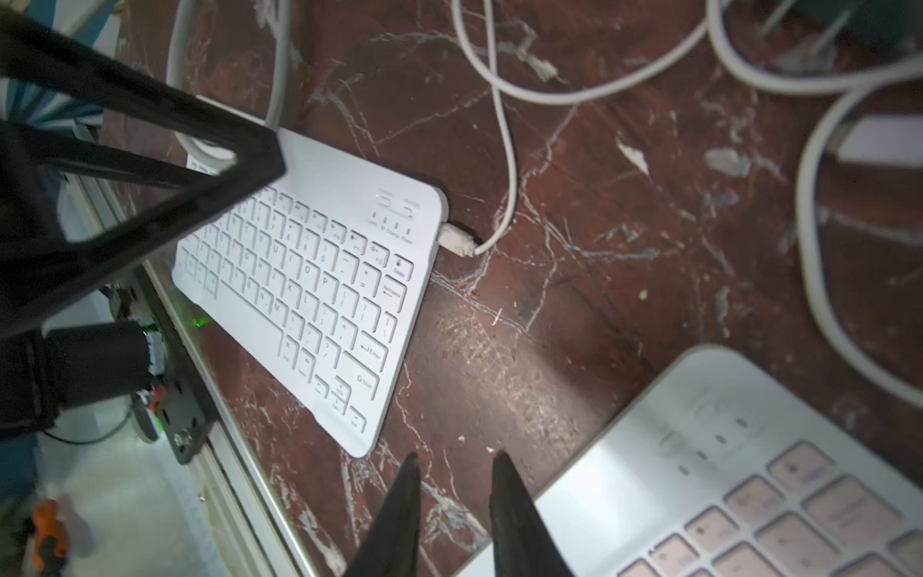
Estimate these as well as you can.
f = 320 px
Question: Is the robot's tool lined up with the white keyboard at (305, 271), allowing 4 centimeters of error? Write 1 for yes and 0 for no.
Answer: 0

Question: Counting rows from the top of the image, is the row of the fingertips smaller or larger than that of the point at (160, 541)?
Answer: The row number is smaller for the fingertips.

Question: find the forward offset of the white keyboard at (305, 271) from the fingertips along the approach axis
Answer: I'd say 4.7 inches.

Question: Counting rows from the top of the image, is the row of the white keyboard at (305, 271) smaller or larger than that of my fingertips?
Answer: The row number is smaller for the white keyboard at (305, 271).

